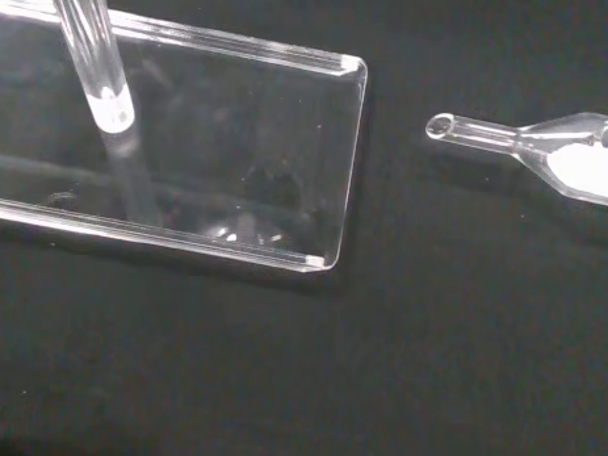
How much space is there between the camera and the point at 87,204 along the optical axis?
0.316 metres

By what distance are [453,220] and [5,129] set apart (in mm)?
185

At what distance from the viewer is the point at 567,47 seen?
35.8 cm

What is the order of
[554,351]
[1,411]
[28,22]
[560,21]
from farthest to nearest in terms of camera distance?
[560,21], [28,22], [554,351], [1,411]

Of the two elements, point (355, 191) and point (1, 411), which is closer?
point (1, 411)

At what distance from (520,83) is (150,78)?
15.9cm

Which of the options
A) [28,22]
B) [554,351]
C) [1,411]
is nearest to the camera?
[1,411]

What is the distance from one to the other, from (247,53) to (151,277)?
0.347ft

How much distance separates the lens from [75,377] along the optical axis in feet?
0.972

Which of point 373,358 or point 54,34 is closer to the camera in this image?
point 373,358

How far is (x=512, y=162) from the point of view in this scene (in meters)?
0.338

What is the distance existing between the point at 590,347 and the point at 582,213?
0.055 metres

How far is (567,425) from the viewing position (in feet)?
1.007

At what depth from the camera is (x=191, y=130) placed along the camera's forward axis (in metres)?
0.329

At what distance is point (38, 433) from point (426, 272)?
0.157m

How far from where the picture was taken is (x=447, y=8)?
0.359m

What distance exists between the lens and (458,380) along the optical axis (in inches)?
12.14

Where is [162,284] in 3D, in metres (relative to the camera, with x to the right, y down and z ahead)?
(-0.055, 0.022, 0.310)

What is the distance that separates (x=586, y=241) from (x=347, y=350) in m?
0.109

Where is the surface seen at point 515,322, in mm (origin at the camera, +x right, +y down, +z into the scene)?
(83, 37, 317)

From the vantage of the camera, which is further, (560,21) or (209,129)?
(560,21)

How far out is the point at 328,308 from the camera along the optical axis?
31.2 cm

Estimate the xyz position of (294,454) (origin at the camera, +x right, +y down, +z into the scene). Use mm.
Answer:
(-3, 82, 295)
